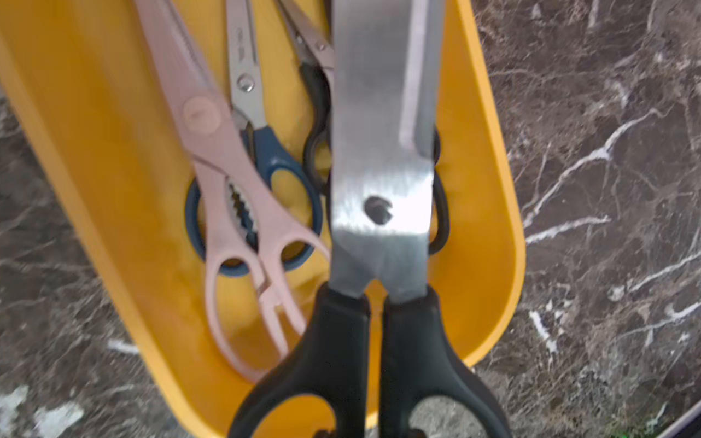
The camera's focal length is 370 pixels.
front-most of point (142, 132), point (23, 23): point (23, 23)
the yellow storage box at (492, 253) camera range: 182 mm
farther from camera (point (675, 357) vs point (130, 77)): point (675, 357)
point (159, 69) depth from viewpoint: 172 mm
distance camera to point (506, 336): 251 mm
